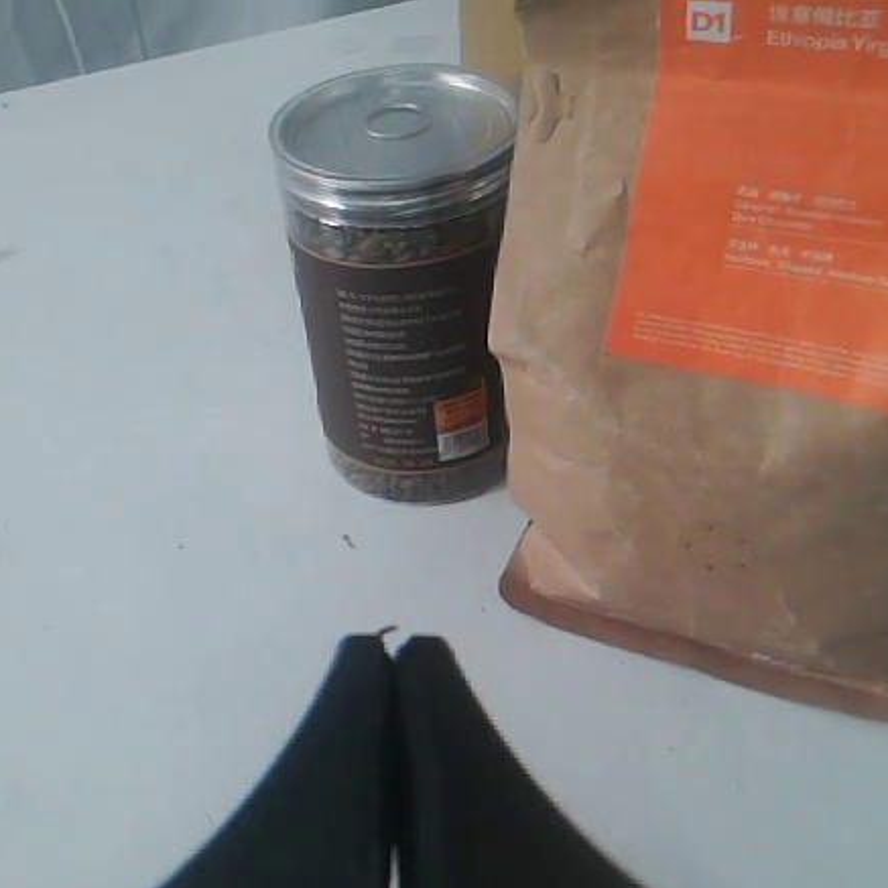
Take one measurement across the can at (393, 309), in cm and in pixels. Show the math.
True size ≈ 13.4 cm
Endpoints: (393, 68), (393, 498)
Apparent size = 498 - 68 = 430 px
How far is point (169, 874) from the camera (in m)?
0.24
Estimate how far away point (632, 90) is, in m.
0.21
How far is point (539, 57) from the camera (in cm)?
22.0
